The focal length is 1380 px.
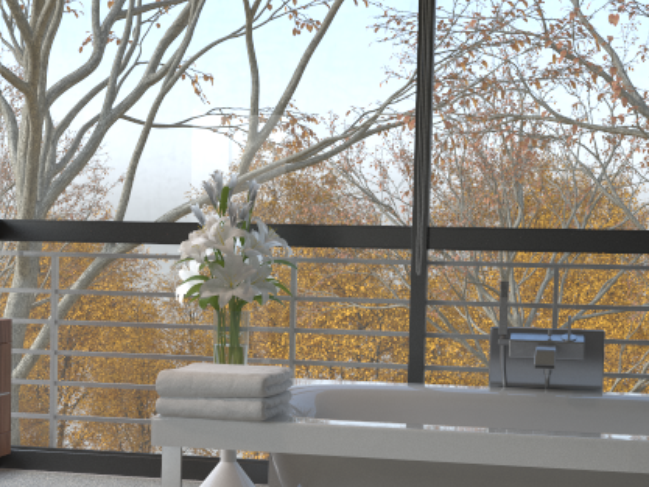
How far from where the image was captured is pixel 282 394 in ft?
12.8

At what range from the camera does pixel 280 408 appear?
152 inches

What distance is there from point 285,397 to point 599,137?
373 cm

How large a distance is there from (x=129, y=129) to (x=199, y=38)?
0.66m

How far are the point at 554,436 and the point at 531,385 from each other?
1.37 meters

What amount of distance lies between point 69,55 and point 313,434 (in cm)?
516

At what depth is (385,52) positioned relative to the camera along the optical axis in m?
7.62

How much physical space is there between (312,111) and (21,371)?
12.0 meters

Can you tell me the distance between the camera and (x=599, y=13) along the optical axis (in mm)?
7393

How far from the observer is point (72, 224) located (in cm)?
585

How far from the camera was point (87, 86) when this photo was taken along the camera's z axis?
820cm

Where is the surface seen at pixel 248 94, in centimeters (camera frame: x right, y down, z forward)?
(-43, -83, 777)

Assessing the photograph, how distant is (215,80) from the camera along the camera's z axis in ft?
25.8

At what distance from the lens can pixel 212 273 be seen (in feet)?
16.7

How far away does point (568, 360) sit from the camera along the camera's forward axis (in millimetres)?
4915

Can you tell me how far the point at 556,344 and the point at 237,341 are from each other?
3.89ft

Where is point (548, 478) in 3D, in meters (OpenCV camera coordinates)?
(0.62, 0.65, 3.79)

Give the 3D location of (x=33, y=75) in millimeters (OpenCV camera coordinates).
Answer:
(-3706, -2131, 17630)
